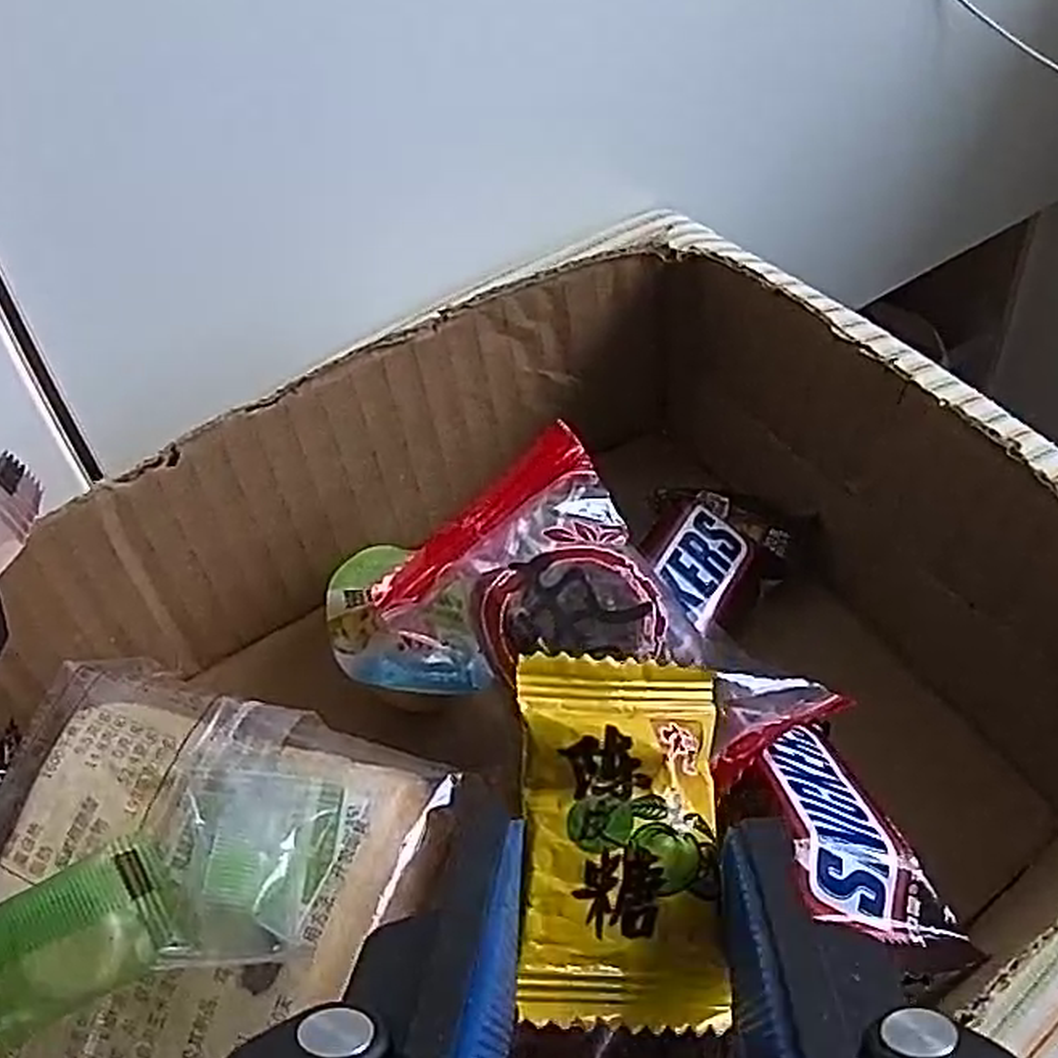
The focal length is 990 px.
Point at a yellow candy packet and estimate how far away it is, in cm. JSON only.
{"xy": [621, 939], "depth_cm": 11.4}
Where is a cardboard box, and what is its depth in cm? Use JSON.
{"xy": [1023, 677], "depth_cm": 19.9}
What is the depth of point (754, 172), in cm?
39.3
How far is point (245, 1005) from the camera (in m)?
0.143
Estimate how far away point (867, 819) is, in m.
0.154
